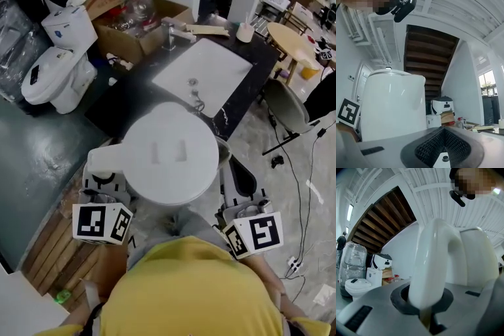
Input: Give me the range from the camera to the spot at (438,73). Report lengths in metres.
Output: Approximately 2.30m.
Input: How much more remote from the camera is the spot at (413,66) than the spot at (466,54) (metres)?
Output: Approximately 0.70m.
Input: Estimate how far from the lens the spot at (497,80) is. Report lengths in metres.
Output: Approximately 1.06m.
